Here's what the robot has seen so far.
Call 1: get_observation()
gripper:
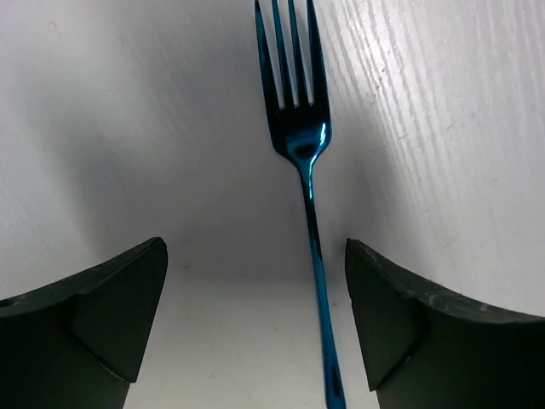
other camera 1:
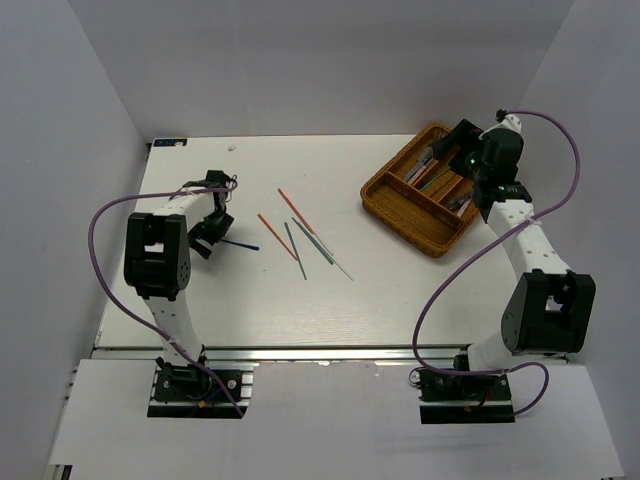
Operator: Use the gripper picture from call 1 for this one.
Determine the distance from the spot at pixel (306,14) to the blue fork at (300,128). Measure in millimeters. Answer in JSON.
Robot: {"estimate_mm": 39}
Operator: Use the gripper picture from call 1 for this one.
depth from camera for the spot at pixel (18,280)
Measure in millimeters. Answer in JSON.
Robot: {"estimate_mm": 175}
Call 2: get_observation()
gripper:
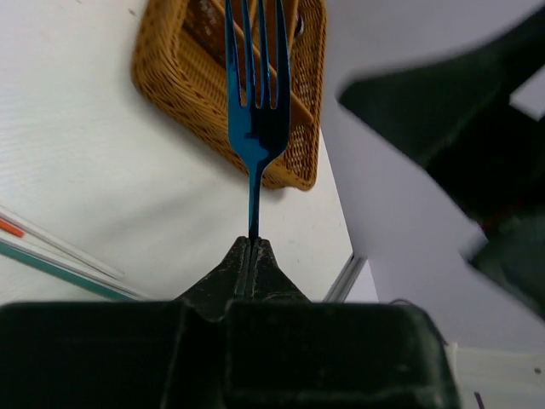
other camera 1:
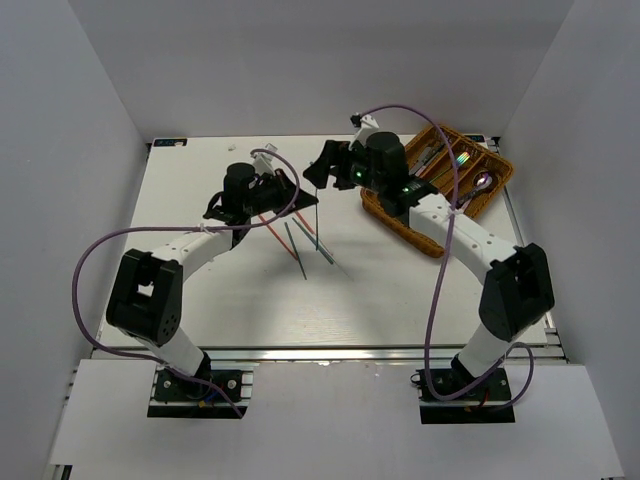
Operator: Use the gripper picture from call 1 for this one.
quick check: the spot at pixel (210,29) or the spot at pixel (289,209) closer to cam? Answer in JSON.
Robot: {"estimate": "spot at pixel (210,29)"}
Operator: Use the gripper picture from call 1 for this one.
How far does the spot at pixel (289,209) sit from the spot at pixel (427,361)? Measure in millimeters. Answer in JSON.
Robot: {"estimate_mm": 84}
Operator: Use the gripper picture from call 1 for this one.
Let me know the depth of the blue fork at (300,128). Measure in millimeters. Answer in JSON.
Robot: {"estimate_mm": 129}
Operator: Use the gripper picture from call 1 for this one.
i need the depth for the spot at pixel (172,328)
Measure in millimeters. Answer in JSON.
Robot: {"estimate_mm": 180}
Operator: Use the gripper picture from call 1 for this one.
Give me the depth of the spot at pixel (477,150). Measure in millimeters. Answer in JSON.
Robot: {"estimate_mm": 129}
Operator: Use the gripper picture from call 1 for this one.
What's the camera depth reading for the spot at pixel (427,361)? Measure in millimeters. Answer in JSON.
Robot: {"estimate_mm": 72}
